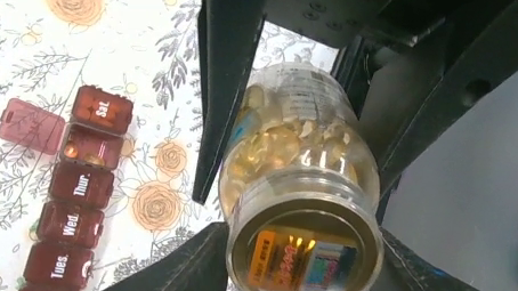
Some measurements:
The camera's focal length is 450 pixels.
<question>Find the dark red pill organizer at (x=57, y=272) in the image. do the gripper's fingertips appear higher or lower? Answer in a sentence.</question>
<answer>In the image, the gripper's fingertips appear higher than the dark red pill organizer at (x=57, y=272).</answer>
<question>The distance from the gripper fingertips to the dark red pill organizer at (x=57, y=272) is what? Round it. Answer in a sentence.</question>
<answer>Measured from the fingertips, the dark red pill organizer at (x=57, y=272) is 9 inches away.</answer>
